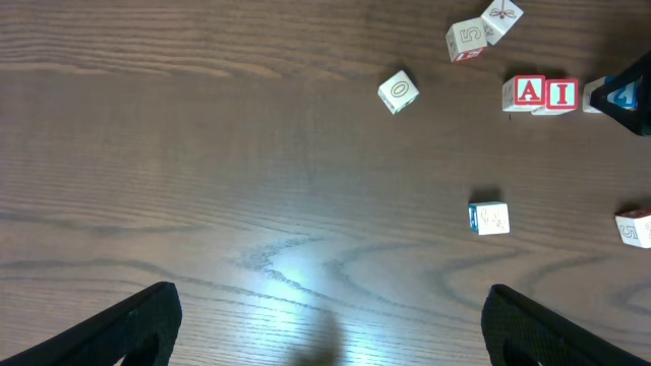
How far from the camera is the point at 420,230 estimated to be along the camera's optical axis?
14.57 inches

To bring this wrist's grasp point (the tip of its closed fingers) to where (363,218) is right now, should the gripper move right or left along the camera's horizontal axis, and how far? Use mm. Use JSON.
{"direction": "right", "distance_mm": 42}

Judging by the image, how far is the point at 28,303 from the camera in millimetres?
423

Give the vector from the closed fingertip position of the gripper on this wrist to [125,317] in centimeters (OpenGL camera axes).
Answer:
(-4.3, 0.4, 2.3)

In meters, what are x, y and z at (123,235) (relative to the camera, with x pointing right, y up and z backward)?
(-0.254, -0.064, -0.407)

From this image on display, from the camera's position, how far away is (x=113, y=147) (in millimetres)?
406

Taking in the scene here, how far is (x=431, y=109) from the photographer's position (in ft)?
1.20

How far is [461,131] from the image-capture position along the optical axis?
36.3cm

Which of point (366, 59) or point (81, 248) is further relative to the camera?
point (81, 248)

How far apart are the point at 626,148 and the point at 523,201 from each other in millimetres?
118

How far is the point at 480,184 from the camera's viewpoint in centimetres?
36.2

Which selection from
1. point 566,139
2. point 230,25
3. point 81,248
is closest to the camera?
point 566,139

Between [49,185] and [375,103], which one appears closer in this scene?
[375,103]

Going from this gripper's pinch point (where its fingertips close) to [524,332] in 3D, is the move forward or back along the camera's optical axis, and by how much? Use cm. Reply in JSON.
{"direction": "back", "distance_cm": 2.0}

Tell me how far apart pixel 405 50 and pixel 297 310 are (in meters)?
0.32

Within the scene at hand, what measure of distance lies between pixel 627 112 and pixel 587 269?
0.17 m

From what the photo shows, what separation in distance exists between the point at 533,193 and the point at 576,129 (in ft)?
0.27

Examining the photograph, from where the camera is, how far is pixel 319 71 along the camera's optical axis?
37.8cm

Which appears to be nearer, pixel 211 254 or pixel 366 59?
pixel 366 59

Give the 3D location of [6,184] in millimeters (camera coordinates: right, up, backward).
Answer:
(-415, -1, -423)

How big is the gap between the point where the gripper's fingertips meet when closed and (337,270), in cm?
29.3

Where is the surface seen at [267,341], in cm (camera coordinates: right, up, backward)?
(-7.2, -18.7, -39.1)

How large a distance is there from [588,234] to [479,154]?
0.14 metres

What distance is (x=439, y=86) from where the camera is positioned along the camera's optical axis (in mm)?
365

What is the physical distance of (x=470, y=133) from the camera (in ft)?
1.19

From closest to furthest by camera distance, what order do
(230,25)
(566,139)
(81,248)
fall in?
(566,139) < (230,25) < (81,248)

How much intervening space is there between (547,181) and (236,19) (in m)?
0.40
